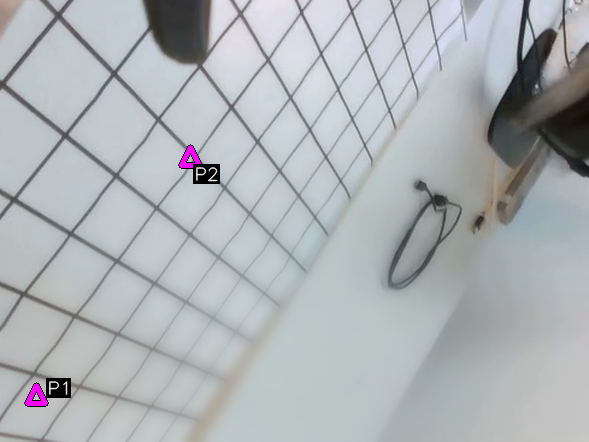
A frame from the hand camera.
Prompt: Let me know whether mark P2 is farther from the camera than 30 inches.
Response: nope

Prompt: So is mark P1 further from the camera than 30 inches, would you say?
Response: nope

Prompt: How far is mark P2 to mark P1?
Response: 6.9 inches

